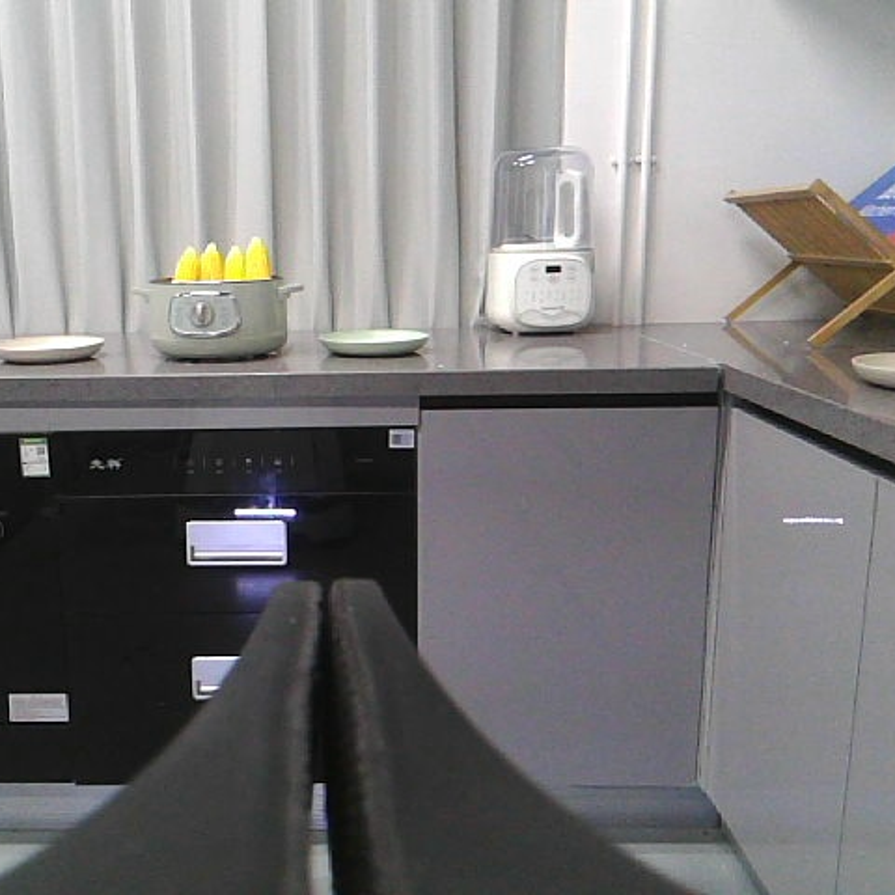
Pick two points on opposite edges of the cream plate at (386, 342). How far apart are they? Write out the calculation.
Physical size ≈ 17.9 cm
Edges: (321, 342), (426, 342)
Apparent size = 426 − 321 = 105 px
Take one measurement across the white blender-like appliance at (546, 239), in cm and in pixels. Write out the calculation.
Physical size ≈ 21.2 cm
Edges: (491, 239), (590, 239)
Apparent size = 590 − 491 = 99 px
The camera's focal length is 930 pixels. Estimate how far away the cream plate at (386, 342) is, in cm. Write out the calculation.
Depth = focal length × physical size / apparent size = 930 × 17.9 / 105 = 158.5 cm
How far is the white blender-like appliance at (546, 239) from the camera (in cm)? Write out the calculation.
Depth = focal length × physical size / apparent size = 930 × 21.2 / 99 = 199.2 cm
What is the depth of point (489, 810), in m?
0.070
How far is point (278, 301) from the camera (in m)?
1.581
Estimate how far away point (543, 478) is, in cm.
145.4
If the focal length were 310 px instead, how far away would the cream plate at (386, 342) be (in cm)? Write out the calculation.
Depth = focal length × physical size / apparent size = 310 × 17.9 / 105 = 52.8 cm
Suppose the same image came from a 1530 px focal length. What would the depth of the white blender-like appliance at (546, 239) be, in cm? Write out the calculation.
Depth = focal length × physical size / apparent size = 1530 × 21.2 / 99 = 327.6 cm
